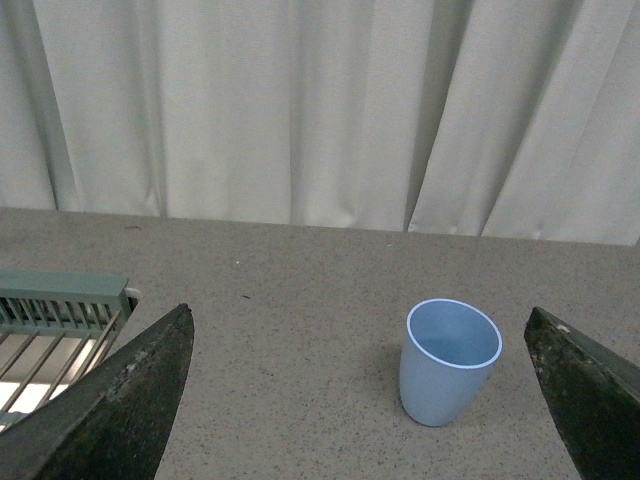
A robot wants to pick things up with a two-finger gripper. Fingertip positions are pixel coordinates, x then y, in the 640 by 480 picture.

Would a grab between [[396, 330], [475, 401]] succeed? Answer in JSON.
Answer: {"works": true}

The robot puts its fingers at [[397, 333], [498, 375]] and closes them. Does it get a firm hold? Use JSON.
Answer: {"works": true}

